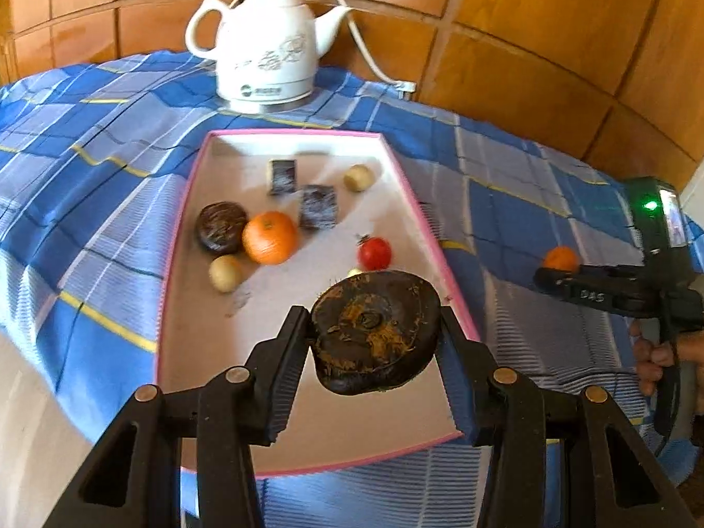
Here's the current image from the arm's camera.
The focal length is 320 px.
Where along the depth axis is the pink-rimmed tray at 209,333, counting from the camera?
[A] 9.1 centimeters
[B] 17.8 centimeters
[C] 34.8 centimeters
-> B
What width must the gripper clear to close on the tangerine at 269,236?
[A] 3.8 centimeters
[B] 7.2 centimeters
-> A
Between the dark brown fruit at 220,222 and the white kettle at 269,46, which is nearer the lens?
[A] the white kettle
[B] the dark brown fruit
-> B
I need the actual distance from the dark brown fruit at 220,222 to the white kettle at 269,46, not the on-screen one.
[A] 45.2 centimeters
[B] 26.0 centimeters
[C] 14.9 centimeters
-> B
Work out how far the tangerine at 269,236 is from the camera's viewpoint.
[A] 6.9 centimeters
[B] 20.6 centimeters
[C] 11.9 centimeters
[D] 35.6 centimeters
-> B
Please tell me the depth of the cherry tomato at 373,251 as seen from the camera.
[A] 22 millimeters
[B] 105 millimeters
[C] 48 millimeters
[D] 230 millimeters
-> D
